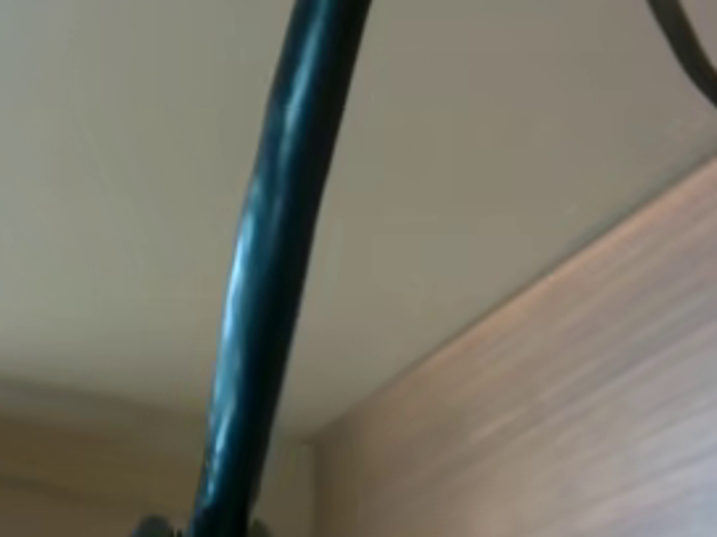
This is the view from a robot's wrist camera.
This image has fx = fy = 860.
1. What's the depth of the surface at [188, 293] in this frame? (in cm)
about 72.4 cm
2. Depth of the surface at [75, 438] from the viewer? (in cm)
about 92.0 cm
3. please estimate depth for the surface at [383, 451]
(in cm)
about 88.0 cm
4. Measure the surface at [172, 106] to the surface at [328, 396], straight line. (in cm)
about 48.9 cm
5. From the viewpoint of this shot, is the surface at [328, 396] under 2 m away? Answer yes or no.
yes
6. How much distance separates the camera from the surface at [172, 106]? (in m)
about 0.512 m
